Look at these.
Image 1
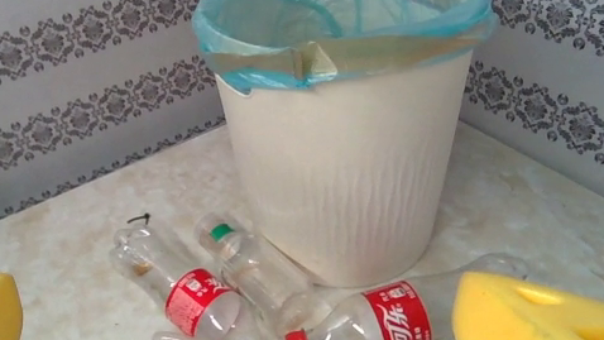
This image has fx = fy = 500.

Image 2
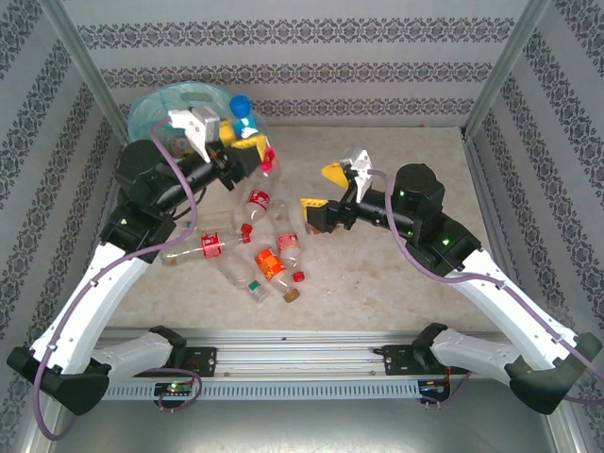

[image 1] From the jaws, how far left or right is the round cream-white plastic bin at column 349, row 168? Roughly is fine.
That's 10 cm right.
